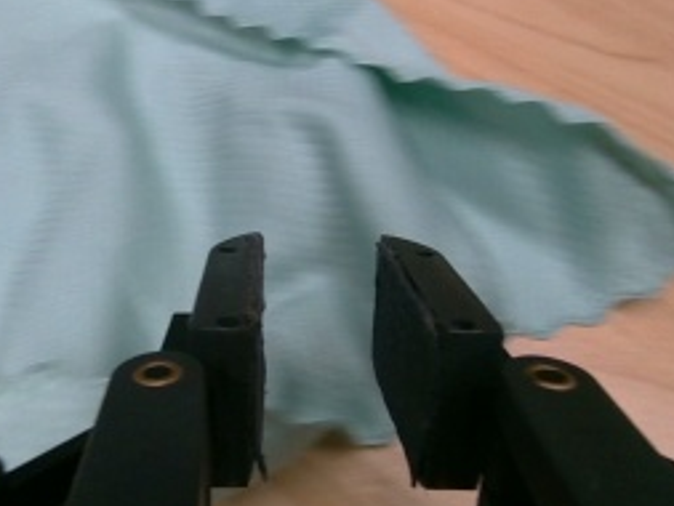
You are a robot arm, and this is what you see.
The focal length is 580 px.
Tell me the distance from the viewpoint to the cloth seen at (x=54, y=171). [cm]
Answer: about 16.2 centimetres
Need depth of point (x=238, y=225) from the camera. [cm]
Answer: about 15.8 centimetres
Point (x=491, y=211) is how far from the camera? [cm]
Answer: about 17.0 centimetres
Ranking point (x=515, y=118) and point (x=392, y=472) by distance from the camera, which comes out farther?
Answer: point (x=515, y=118)
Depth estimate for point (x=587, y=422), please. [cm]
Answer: about 6.4 centimetres
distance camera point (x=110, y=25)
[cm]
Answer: about 19.2 centimetres
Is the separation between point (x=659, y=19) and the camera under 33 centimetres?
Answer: yes
